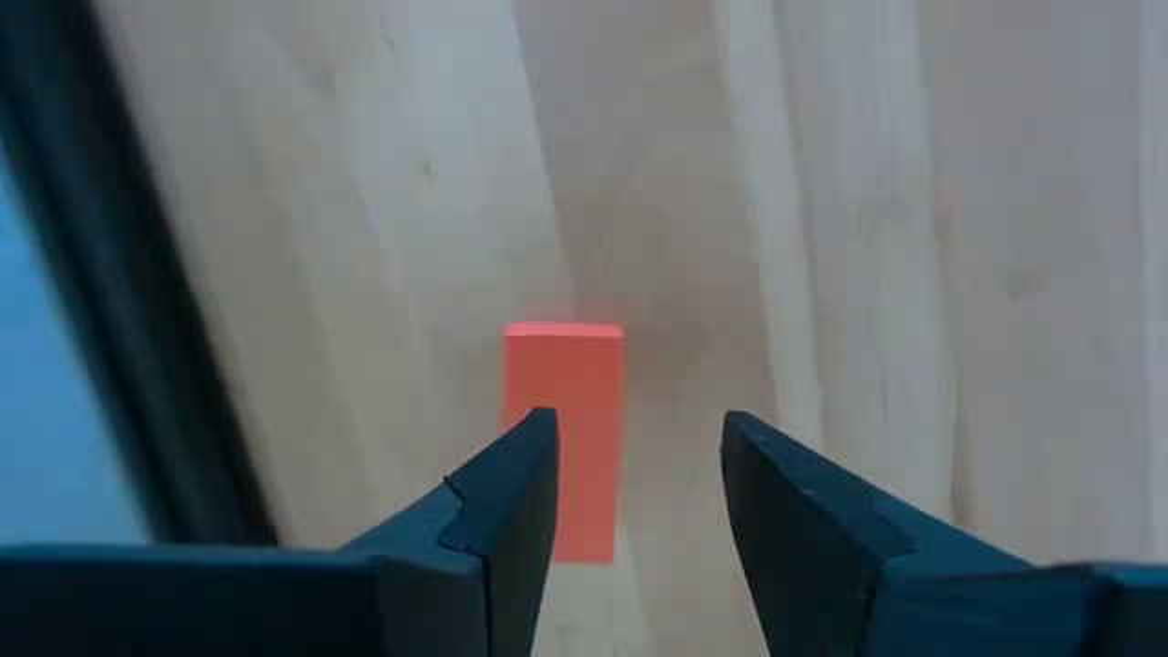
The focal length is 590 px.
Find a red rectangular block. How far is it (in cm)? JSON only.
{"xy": [561, 362], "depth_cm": 14.1}
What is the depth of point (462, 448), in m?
0.163
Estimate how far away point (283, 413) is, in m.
0.163
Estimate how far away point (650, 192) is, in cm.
14.6
